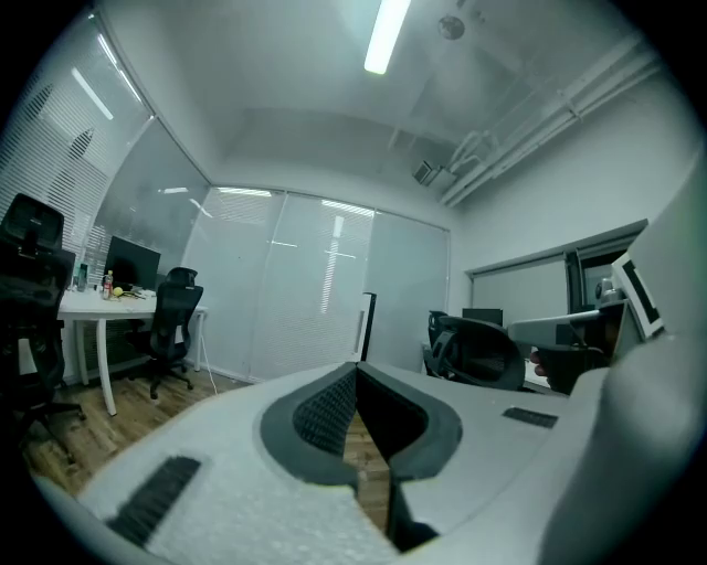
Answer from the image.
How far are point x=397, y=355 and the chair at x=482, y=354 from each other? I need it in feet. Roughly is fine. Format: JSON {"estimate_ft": 6}
